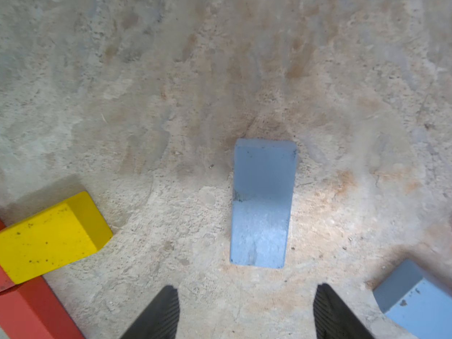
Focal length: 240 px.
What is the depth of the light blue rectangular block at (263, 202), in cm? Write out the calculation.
Real size ≈ 2.7 cm
Edge pixels: (232, 201), (291, 204)
Size in the image = √((291 − 232)² + (204 − 201)²) = 59 px
Distance = focal length × real size / size in the image = 240 × 2.7 / 59 = 11.0 cm
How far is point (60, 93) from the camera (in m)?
0.115
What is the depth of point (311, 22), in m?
0.099
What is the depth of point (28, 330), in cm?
14.9
